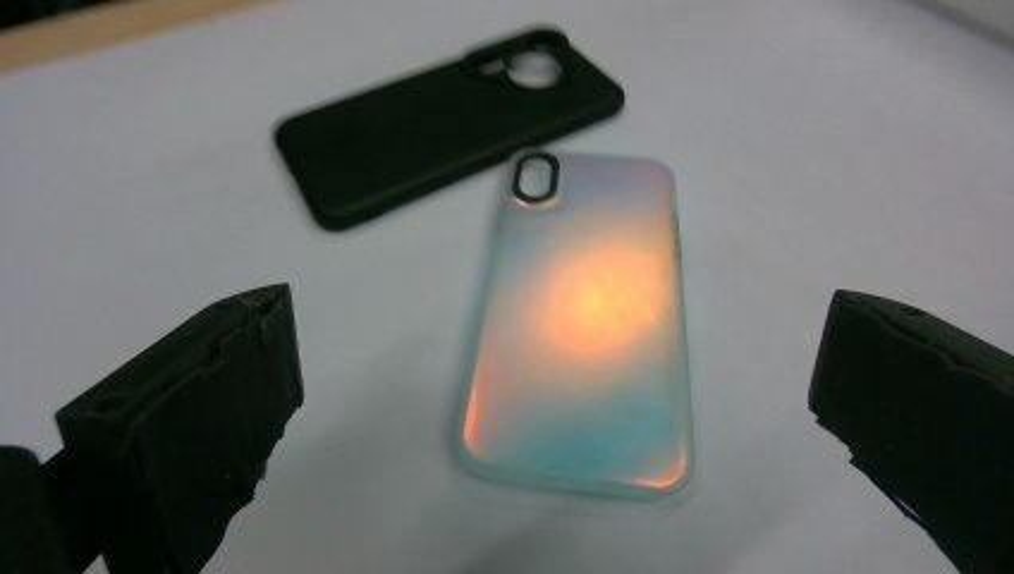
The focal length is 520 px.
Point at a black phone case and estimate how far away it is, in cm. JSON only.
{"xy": [388, 144], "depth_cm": 24.0}
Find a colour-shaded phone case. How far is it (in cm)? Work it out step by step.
Location: (575, 407)
Opposite edges: (480, 315), (682, 331)
Apparent size = sqrt((682 - 480)**2 + (331 - 315)**2) = 203 px
Physical size ~ 7.7 cm
Distance from the camera = focal length * physical size / apparent size = 520 * 7.7 / 203 = 19.7 cm
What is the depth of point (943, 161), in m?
0.248
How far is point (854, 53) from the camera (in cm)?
29.6
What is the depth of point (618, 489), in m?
0.165
